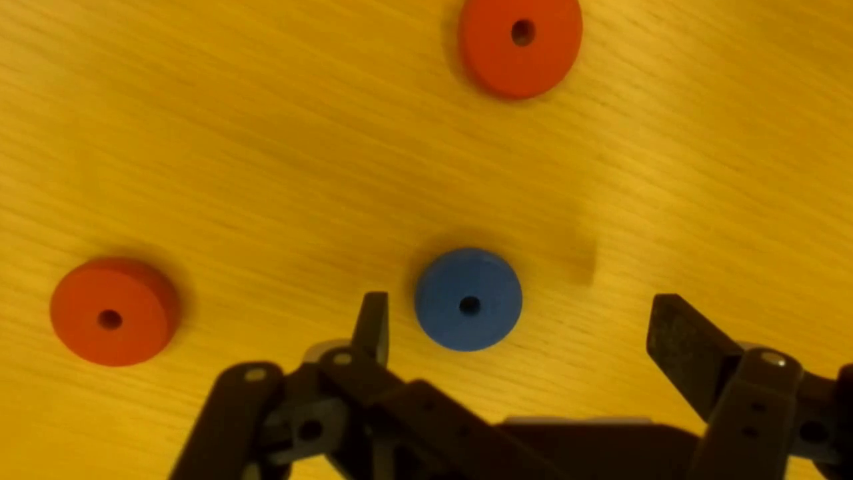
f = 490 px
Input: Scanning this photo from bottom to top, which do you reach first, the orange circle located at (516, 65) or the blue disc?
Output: the blue disc
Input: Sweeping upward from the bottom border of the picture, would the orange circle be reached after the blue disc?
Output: yes
